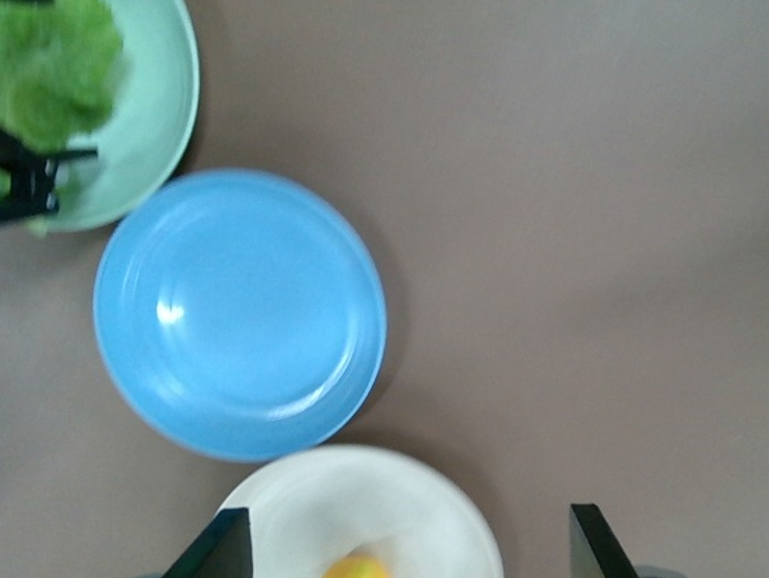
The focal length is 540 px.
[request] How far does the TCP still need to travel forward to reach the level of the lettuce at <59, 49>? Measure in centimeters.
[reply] 17.9
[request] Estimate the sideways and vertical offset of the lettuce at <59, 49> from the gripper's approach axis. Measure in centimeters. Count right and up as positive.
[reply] [-21.6, 19.9]
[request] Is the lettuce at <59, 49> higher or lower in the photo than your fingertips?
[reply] higher
